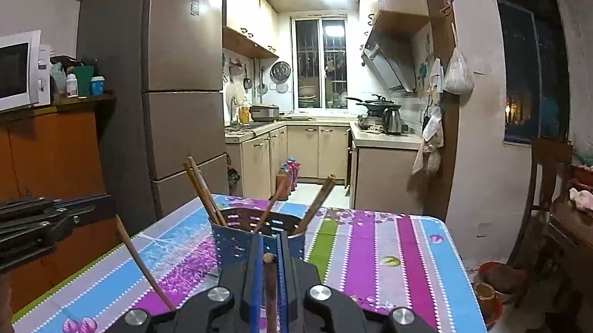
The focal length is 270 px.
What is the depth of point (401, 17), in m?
1.427
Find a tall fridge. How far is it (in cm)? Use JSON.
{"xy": [151, 29], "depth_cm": 83.6}
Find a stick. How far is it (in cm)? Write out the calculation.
Position in the image: (327, 187)
Opposite edges: (299, 232), (334, 176)
Apparent size = √((334 − 299)² + (232 − 176)²) = 66 px
Actual size ≈ 9.0 cm
Distance = focal length × actual size / apparent size = 270 × 9.0 / 66 = 36.8 cm
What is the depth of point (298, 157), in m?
3.285
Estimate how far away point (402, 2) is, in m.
1.304
